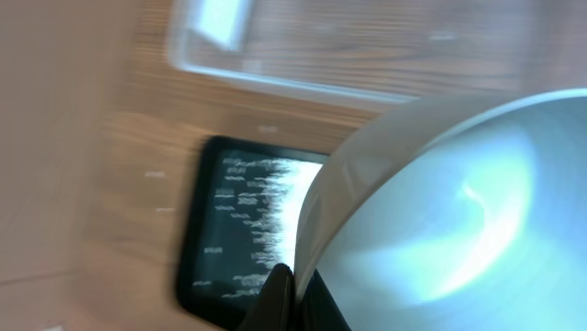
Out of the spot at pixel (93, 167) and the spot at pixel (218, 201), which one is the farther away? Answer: the spot at pixel (93, 167)
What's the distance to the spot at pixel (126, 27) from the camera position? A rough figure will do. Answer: 0.45 m
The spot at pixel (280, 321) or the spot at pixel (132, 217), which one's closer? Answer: the spot at pixel (280, 321)
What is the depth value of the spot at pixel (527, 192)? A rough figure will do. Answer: 0.13 m
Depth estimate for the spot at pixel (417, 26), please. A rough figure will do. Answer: 0.30 m
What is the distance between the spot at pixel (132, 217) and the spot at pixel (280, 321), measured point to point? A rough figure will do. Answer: 0.41 m
